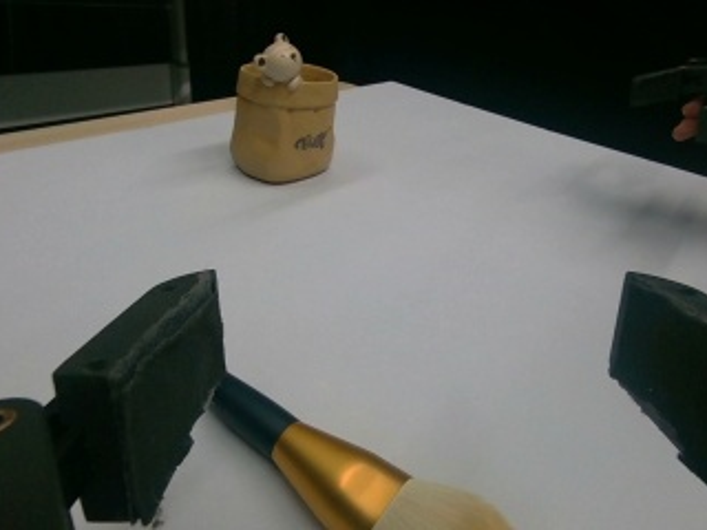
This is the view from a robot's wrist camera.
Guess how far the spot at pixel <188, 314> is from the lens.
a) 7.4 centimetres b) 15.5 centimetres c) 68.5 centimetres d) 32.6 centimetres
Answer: a
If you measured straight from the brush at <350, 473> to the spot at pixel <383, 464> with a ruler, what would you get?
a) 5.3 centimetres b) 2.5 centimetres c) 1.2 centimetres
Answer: c
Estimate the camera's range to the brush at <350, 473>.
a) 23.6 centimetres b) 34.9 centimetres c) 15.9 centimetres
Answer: c
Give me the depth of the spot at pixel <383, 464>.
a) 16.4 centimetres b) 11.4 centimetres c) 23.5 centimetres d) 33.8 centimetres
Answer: a
